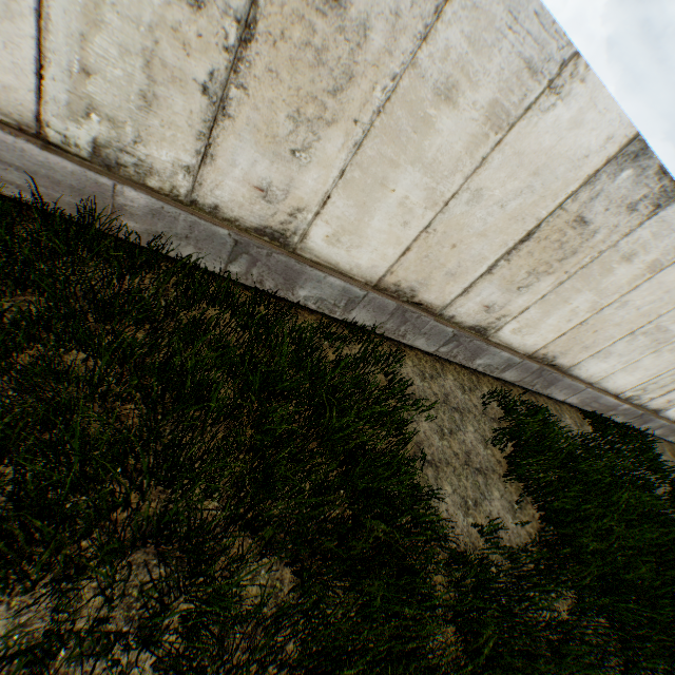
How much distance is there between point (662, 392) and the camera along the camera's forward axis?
8211 millimetres

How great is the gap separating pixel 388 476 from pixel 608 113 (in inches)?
164

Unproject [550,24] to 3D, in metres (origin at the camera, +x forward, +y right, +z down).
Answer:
(2.73, 1.72, -2.53)

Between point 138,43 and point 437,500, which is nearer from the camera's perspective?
point 138,43

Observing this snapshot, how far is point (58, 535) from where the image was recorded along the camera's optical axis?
6.36 ft

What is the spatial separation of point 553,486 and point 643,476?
178 inches

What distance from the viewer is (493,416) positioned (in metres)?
6.07

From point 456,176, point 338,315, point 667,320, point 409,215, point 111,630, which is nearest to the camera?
point 111,630

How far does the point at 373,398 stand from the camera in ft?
13.9

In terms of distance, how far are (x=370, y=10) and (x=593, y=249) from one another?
399 cm

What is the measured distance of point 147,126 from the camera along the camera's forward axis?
2955 mm

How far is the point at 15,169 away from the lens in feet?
10.1

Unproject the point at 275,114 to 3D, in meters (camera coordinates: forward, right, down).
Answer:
(2.99, -0.55, -1.98)

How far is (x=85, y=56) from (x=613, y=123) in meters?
4.73

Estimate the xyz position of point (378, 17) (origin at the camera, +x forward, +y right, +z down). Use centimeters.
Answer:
(259, 31, -245)

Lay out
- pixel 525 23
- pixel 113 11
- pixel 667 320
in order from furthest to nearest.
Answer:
pixel 667 320 → pixel 525 23 → pixel 113 11

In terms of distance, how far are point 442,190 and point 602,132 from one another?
1.62 m

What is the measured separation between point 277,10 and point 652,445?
12704mm

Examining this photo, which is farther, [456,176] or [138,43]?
[456,176]

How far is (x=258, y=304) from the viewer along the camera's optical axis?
4461 millimetres

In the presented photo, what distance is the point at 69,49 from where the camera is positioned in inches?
99.8

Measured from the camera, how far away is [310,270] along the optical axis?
427 cm

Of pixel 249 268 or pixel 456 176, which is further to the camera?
pixel 249 268
